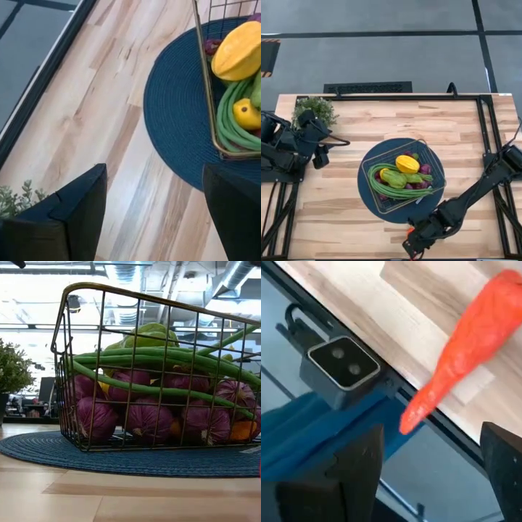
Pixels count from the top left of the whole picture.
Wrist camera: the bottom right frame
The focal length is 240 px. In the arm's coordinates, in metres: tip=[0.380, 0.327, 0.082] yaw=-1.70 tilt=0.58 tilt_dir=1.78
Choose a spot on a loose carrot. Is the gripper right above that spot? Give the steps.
Loose carrot: at (473, 343)
Going straight down, the gripper lands at: (486, 368)
Error right in the picture ≈ -0.002 m
Error up in the picture ≈ 0.027 m
Picture right, in the arm's axes = (cos(yaw), sin(yaw)) = (cos(-1.70), sin(-1.70)) = (-0.129, -0.992)
Picture up, in the arm's axes = (-sin(yaw), cos(yaw)) = (0.992, -0.129)
Move = error right × picture right + error up × picture up = -0.002 × (-0.129, -0.992) + 0.027 × (0.992, -0.129) = (0.027, -0.001) m
Goal = tip + move = (0.380, 0.327) + (0.027, -0.001) = (0.407, 0.326) m
Distance to move = √(0.027² + (-0.001)²) = 0.027 m
Lined up (within 0.02 m)? 0.027 ≥ 0.02, so no
